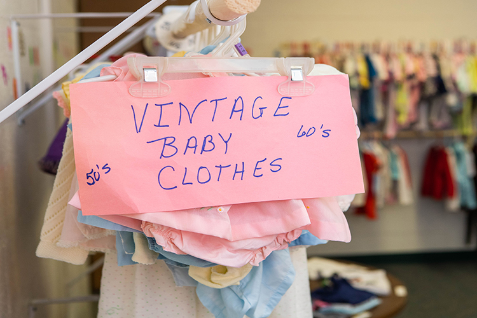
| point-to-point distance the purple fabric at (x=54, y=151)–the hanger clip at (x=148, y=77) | 33.1cm |
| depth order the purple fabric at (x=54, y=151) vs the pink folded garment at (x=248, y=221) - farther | The purple fabric |
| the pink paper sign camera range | 51.6cm |
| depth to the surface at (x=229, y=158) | 51.8cm |
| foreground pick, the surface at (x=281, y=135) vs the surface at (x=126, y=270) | The surface at (x=281, y=135) |
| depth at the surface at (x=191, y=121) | 51.3cm |
